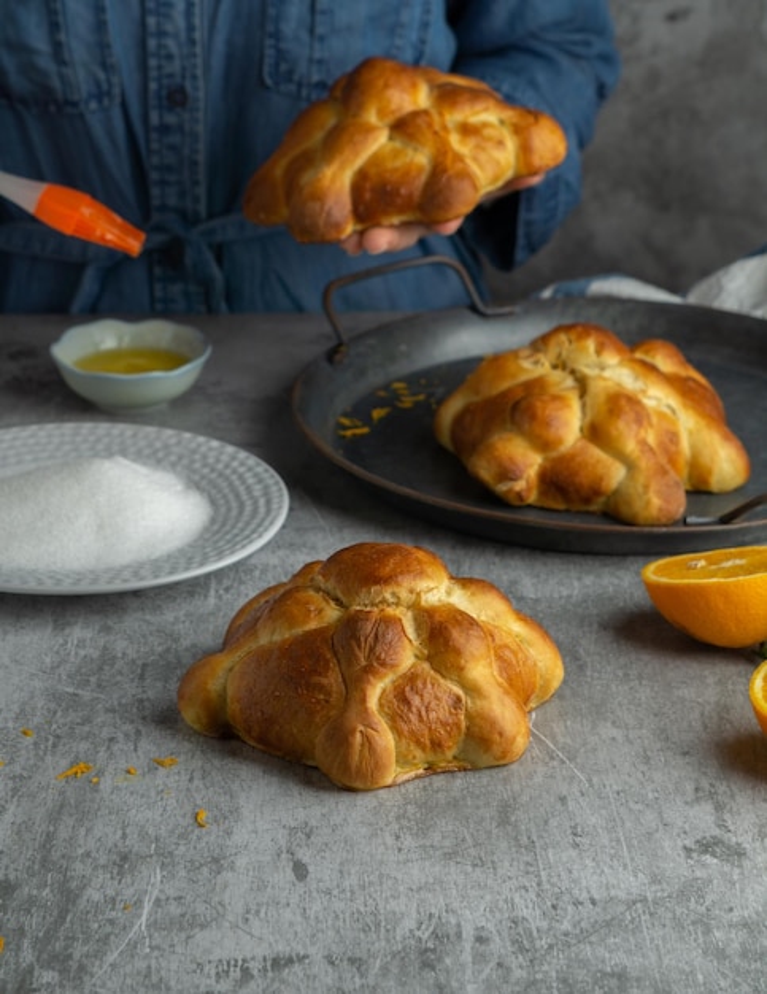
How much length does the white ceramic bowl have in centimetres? Approximately 8.0 centimeters.
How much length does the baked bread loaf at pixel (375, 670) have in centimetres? Approximately 14.6 centimeters.
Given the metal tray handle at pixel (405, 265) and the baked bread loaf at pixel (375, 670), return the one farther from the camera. The metal tray handle.
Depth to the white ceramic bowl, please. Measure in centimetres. Approximately 97.9 centimeters.
